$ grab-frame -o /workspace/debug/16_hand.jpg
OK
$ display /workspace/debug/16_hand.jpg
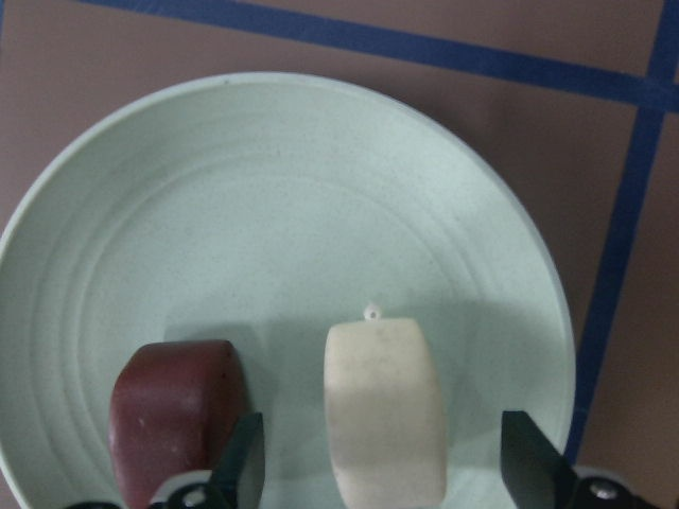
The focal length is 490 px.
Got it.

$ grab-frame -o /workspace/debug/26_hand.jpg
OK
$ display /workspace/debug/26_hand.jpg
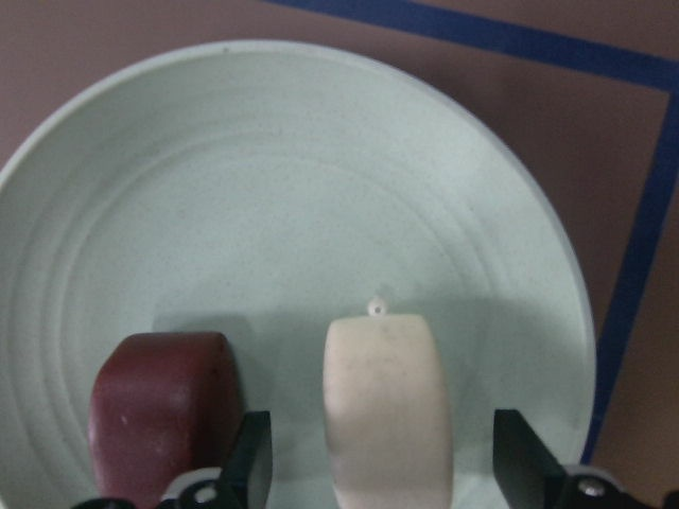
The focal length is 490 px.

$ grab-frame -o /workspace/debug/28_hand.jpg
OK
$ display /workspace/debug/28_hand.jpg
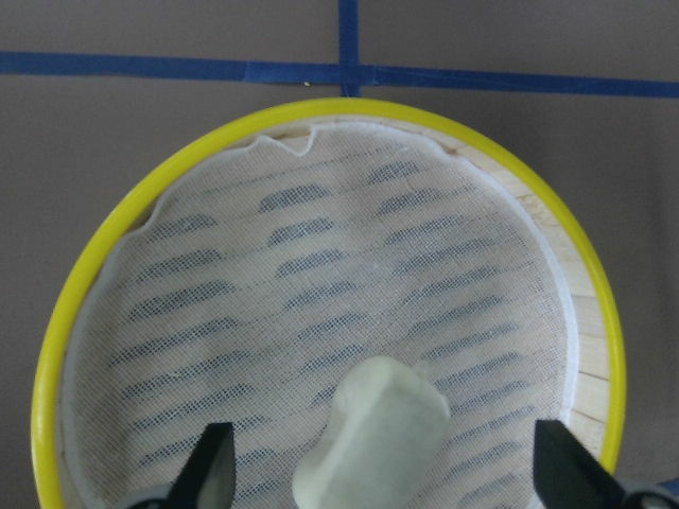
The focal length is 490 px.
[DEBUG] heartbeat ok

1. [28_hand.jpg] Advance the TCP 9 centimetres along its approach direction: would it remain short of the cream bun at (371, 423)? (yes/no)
No
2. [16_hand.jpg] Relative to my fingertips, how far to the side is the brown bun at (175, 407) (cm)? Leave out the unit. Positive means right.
-6.4
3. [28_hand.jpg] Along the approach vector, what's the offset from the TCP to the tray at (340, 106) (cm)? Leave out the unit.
3.3
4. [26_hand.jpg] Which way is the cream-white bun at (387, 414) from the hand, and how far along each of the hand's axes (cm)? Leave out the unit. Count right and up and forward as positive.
0.0, 1.7, -2.5
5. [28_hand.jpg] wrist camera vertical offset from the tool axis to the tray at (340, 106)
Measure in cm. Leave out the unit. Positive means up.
11.0
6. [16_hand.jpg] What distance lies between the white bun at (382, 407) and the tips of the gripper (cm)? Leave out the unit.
1.6
